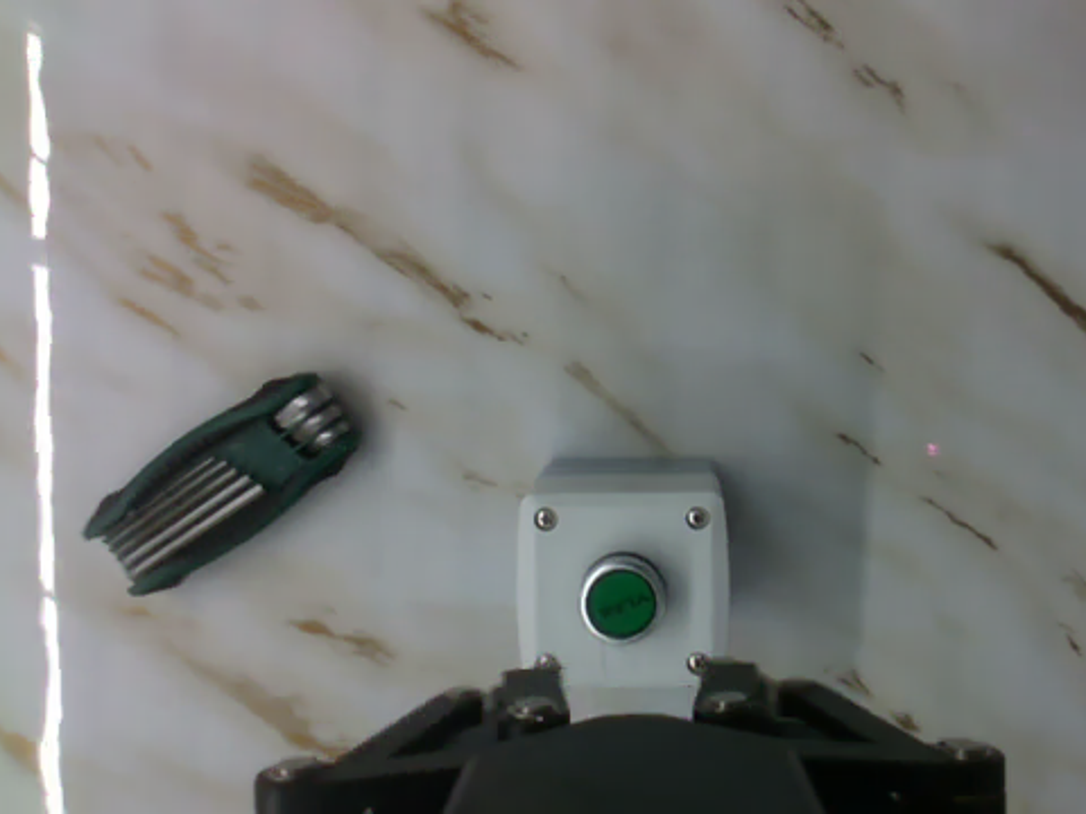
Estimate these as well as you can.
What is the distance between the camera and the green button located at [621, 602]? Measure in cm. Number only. 33.2
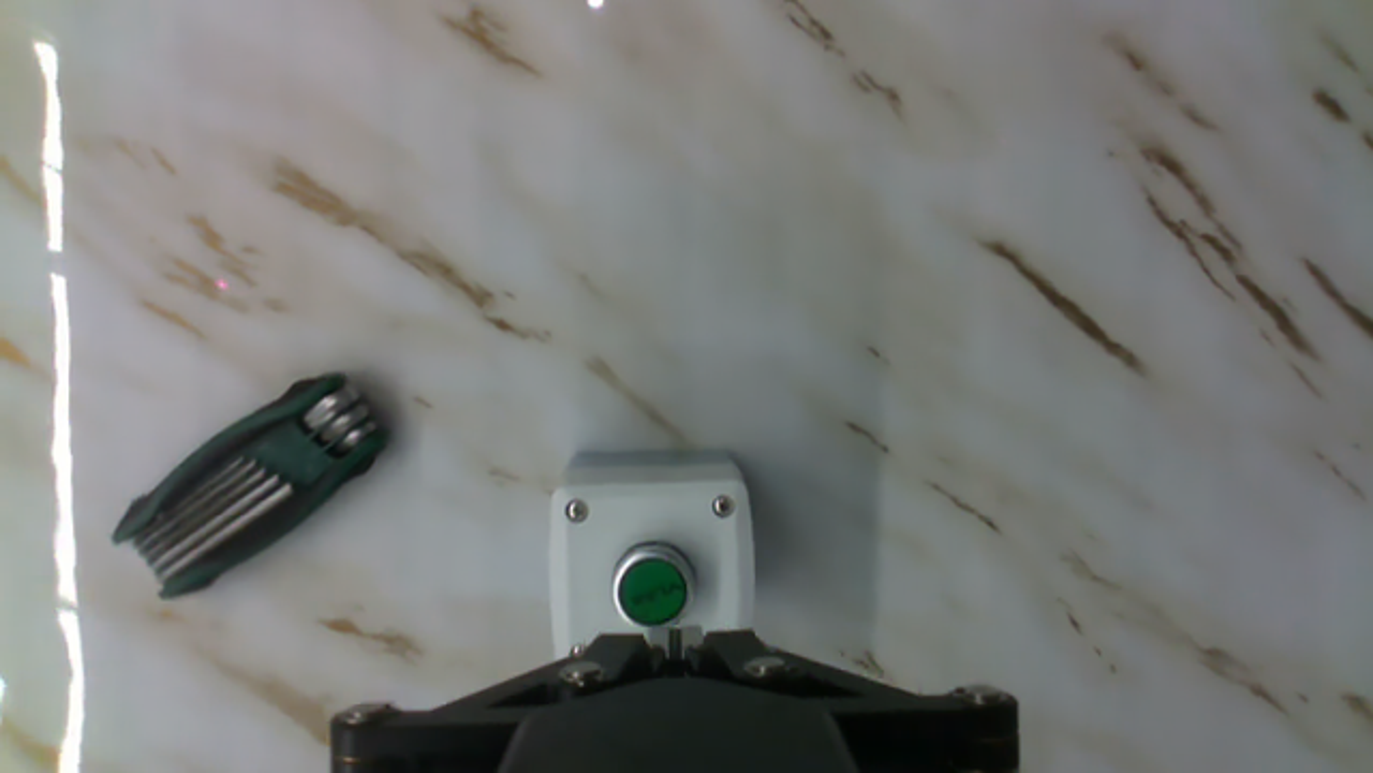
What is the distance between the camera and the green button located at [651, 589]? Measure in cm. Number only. 32.7
